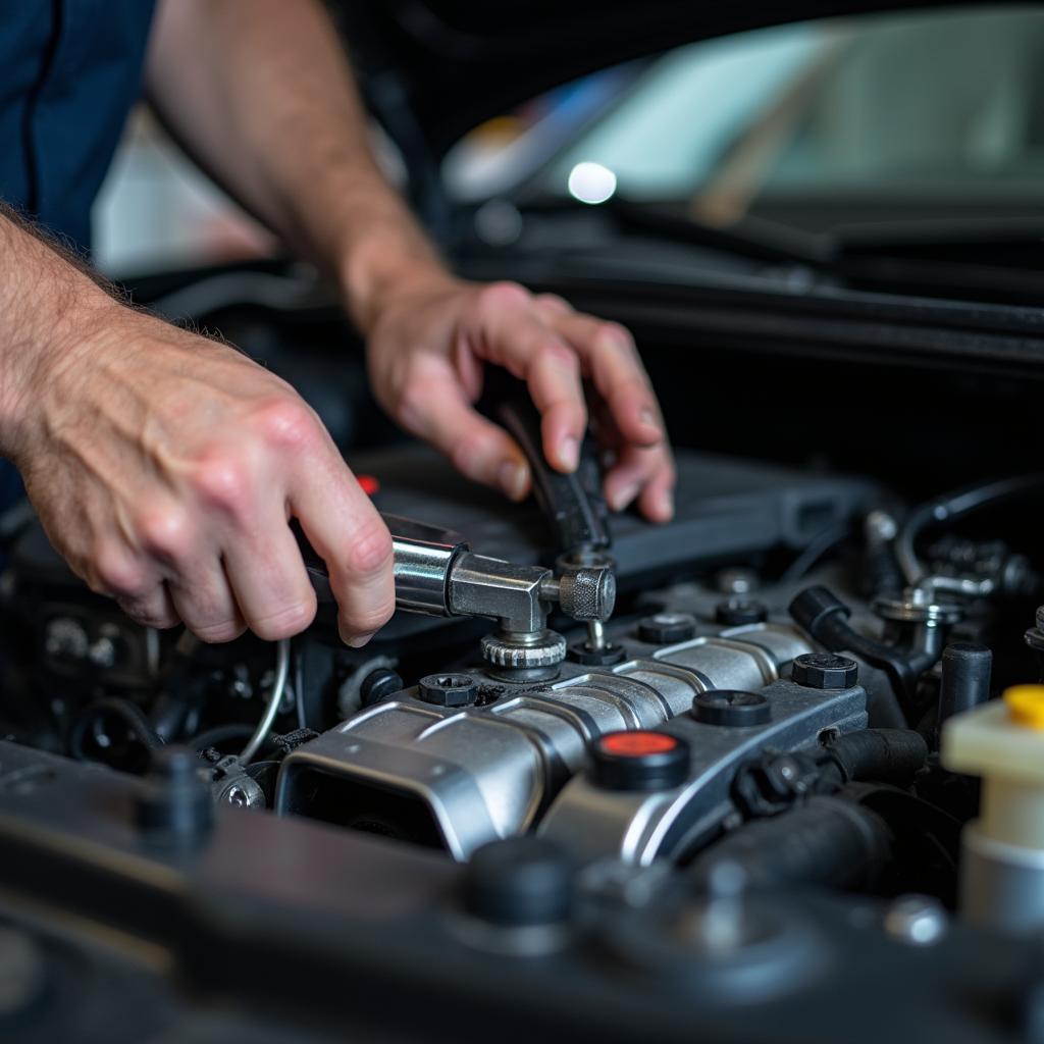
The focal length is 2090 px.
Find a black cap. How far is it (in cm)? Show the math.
Location: (519, 882)
Opposite edges: (464, 883), (572, 880)
Apparent size = sqrt((572 - 464)^2 + (883 - 880)^2) = 108 px
Physical size: about 5.2 cm
Distance = focal length * physical size / apparent size = 2090 * 5.2 / 108 = 100.6 cm
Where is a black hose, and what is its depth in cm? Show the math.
Location: (807, 849)
Opposite edges: (692, 864), (893, 840)
Apparent size = sqrt((893 - 692)^2 + (864 - 840)^2) = 202 px
Physical size: about 11.2 cm
Distance = focal length * physical size / apparent size = 2090 * 11.2 / 202 = 115.9 cm
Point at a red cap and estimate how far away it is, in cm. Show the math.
Location: (637, 743)
Opposite edges: (598, 744), (677, 743)
Apparent size = sqrt((677 - 598)^2 + (744 - 743)^2) = 79 px
Physical size: about 4.4 cm
Distance = focal length * physical size / apparent size = 2090 * 4.4 / 79 = 116.4 cm
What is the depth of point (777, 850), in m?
1.130
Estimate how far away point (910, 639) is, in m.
1.475
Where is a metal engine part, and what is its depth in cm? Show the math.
Location: (552, 740)
Opposite edges: (275, 802), (865, 694)
Apparent size = sqrt((865 - 275)^2 + (802 - 694)^2) = 600 px
Physical size: about 35.5 cm
Distance = focal length * physical size / apparent size = 2090 * 35.5 / 600 = 123.7 cm
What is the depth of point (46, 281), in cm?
143.1
